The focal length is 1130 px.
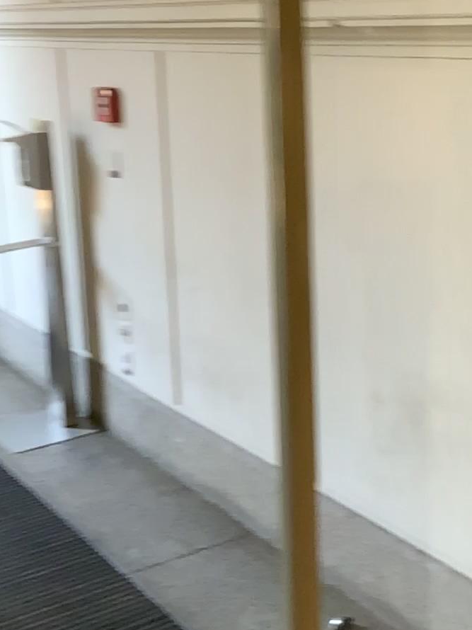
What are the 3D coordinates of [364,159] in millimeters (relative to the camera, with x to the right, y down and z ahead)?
(352, -423, 3044)

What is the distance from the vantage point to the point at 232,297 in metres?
3.77

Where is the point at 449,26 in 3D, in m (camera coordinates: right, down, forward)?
(0.50, -0.68, 2.59)

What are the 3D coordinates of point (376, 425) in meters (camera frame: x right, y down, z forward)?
(0.39, 0.31, 3.20)

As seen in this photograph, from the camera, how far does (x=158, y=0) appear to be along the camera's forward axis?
3803 millimetres

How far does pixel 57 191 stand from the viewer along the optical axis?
4633 mm

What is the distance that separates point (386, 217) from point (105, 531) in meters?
1.68

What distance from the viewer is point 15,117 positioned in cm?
484

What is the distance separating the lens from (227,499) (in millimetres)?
4103

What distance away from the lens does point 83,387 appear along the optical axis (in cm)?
496

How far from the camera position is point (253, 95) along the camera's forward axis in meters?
3.66

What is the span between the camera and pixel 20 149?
188 inches

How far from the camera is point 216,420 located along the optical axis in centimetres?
401
